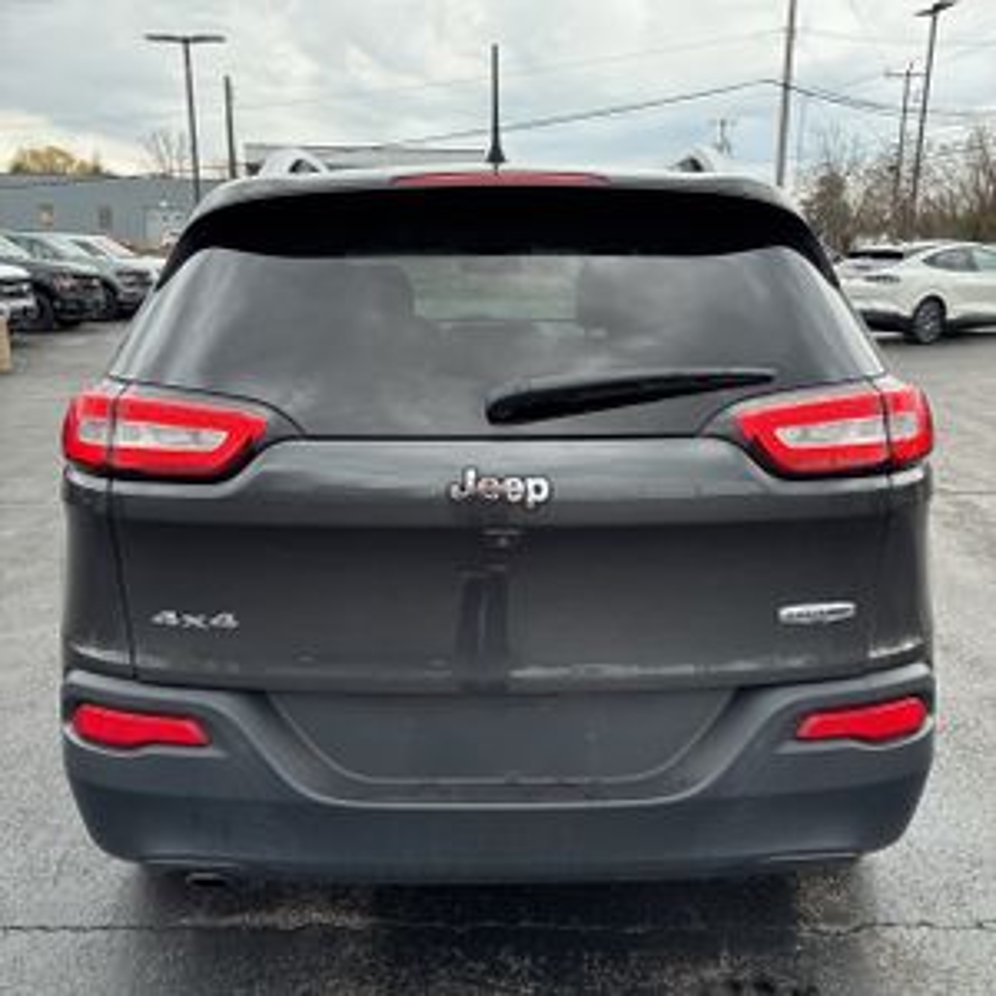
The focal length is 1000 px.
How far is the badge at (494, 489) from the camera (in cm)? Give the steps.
Opposite edges: (450, 483), (551, 495)
Actual span ~ 18.6 cm
Span in pixels = sqrt((551 - 450)**2 + (495 - 483)**2) = 102 px
Distance from the camera = focal length * actual span / span in pixels = 1000 * 18.6 / 102 = 182.4 cm
